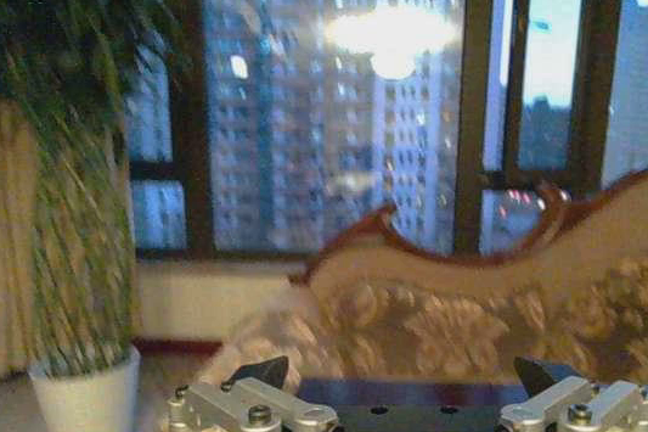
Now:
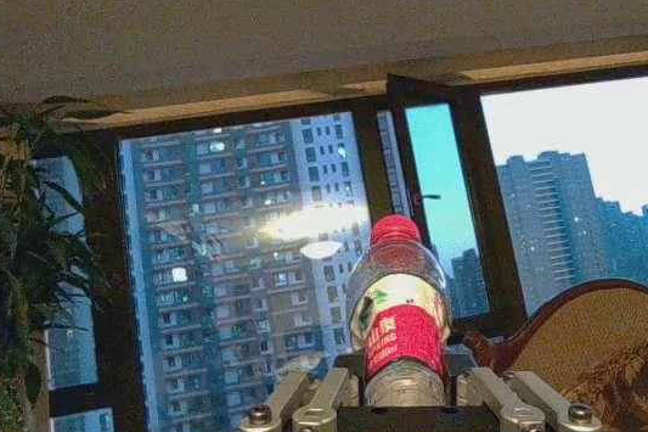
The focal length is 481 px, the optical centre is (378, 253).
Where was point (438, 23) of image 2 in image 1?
out of view
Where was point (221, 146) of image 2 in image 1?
out of view
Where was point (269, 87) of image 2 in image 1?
out of view
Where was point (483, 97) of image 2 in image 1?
out of view
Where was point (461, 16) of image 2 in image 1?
out of view
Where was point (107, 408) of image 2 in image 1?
[179, 185]
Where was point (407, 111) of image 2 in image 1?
out of view
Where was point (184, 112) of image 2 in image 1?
out of view
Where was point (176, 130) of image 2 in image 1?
out of view
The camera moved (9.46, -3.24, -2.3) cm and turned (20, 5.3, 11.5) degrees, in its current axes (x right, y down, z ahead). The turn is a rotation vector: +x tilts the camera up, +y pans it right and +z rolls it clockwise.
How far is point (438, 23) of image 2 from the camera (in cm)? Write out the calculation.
In image 1: out of view, so can't triangulate
Estimated depth ≈ 188.2 cm
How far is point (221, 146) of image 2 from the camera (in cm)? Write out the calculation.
In image 1: out of view, so can't triangulate
Estimated depth ≈ 226.0 cm
